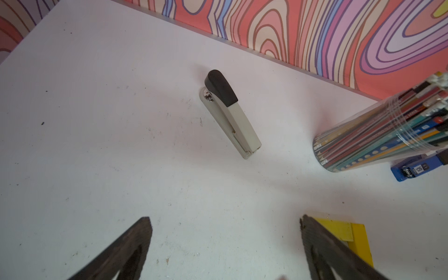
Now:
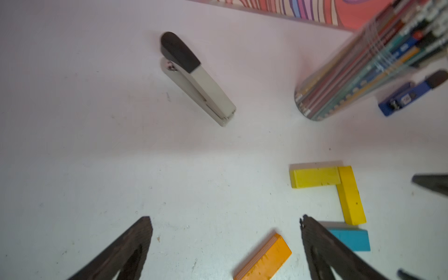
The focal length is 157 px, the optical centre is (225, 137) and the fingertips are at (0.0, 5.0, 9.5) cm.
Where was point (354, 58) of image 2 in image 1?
[377, 124]
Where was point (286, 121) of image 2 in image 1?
[303, 166]
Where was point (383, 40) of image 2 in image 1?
[405, 117]
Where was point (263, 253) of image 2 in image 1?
out of view
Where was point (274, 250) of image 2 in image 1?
out of view
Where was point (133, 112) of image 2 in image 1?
[168, 129]
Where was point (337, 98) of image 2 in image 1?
[356, 156]
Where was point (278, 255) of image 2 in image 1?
out of view
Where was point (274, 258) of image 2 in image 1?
out of view
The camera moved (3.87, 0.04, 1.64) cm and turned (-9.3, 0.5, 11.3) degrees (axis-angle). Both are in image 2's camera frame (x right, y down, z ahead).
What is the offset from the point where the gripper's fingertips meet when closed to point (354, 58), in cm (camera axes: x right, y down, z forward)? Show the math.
Same point in image 1: (377, 124)
Lens distortion: small
Without the rotation = (377, 124) rotated by (9.3, -0.5, -11.3) degrees = (373, 67)
Shift in x = 373 - 354 = 19 px
Pixels from centre = 373 - 225 = 148 px
Depth = (focal length * move right - pixels from centre * move ahead) / shift = (157 * 3.87 - 148 * 1.64) / 19 = (607.59 - 242.72) / 19 = 364.87 / 19 = 19.2 cm
Right of the camera ≈ 15.9 cm
Down from the camera ≈ -9.1 cm
Offset = (right, down, depth) - fingertips = (15.9, -9.1, 19.2) - (0.0, 5.0, 9.5) = (15.9, -14.1, 9.7) cm
Between the fingers? no
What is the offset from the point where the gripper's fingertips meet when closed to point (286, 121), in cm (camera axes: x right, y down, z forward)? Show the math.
Same point in image 1: (303, 166)
Lens distortion: small
Without the rotation = (303, 166) rotated by (9.3, -0.5, -11.3) degrees = (302, 125)
Shift in x = 302 - 286 = 16 px
Pixels from centre = 302 - 225 = 77 px
Depth = (focal length * move right - pixels from centre * move ahead) / shift = (157 * 3.87 - 77 * 1.64) / 16 = (607.59 - 126.28) / 16 = 481.31 / 16 = 30.1 cm
Right of the camera ≈ 11.7 cm
Down from the camera ≈ -2.9 cm
Offset = (right, down, depth) - fingertips = (11.7, -2.9, 30.1) - (0.0, 5.0, 9.5) = (11.7, -7.9, 20.6) cm
Between the fingers? no
